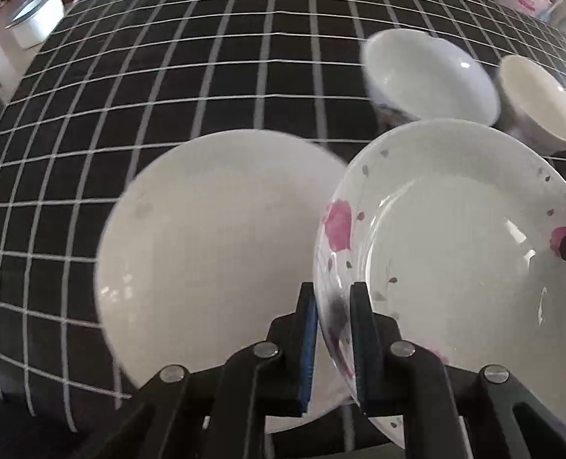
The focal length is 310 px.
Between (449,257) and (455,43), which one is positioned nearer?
(449,257)

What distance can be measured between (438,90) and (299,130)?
12.9 centimetres

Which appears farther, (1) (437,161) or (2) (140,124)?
(2) (140,124)

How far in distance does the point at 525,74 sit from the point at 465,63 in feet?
0.282

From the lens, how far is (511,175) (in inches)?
5.81

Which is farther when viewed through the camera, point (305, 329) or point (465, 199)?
point (465, 199)

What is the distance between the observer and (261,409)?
0.216 feet

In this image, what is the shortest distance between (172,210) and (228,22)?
0.772 ft

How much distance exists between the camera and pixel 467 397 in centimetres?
5.9

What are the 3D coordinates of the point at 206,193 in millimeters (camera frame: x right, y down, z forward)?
(-46, -21, 178)

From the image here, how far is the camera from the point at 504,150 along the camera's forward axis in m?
0.143

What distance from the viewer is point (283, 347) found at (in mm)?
83

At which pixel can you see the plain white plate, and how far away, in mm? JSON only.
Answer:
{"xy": [214, 255], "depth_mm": 177}

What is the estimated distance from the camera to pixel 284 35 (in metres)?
0.268

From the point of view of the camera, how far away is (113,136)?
0.225 meters

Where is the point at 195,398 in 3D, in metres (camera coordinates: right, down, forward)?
(-0.024, 0.044, 0.069)

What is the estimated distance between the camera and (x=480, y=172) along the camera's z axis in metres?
0.152

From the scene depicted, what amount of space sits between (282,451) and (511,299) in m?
0.165
